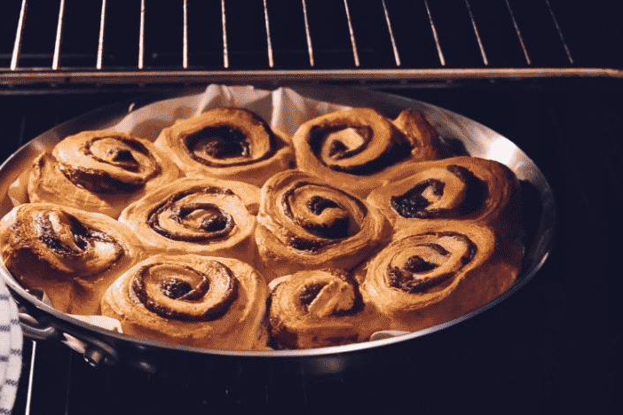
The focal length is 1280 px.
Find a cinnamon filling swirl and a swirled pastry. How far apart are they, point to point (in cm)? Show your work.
Cinnamon filling swirl: at (185, 290), depth ≈ 62.8 cm
Swirled pastry: at (191, 301), depth ≈ 62.0 cm
Difference in the image plane ≈ 0.5 cm
Depth difference = 62.8 − 62.0 = 0.8 cm
Straight-line distance = √(difference in the image plane² + depth difference²) = √(0.5² + 0.8²) = 0.9 cm
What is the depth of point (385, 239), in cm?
67.0
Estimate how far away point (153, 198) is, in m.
0.686
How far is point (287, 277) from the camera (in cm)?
64.4
